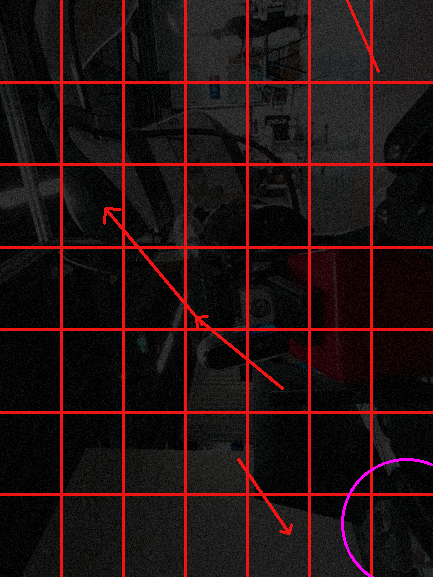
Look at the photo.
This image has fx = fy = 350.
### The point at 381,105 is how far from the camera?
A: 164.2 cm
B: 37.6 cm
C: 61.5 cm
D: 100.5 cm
D

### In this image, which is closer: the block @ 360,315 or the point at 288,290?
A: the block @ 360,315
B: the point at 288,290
A

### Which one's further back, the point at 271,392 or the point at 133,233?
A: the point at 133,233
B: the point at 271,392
B

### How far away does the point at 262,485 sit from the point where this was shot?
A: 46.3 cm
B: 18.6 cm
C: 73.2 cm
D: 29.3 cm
C

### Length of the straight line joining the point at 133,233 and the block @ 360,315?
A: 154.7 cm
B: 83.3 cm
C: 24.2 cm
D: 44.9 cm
C

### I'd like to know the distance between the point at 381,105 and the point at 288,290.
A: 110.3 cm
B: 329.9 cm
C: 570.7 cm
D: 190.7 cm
A

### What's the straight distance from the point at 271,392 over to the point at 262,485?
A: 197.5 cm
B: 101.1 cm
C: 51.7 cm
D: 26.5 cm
D

